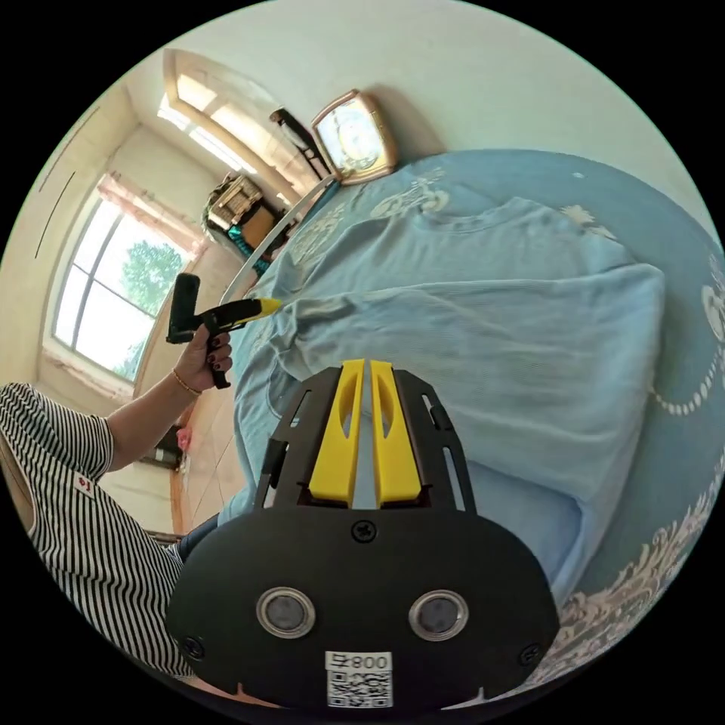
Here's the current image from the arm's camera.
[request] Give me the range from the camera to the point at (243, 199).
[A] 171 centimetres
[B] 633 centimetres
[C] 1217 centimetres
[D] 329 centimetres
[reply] [A]
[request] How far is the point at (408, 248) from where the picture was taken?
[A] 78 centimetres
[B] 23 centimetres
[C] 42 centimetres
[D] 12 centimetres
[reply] [C]
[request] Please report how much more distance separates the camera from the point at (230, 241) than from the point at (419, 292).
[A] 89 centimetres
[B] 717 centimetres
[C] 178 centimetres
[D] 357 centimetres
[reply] [C]
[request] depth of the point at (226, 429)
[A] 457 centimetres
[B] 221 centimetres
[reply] [B]
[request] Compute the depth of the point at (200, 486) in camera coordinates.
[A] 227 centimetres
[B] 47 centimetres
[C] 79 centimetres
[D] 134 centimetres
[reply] [A]
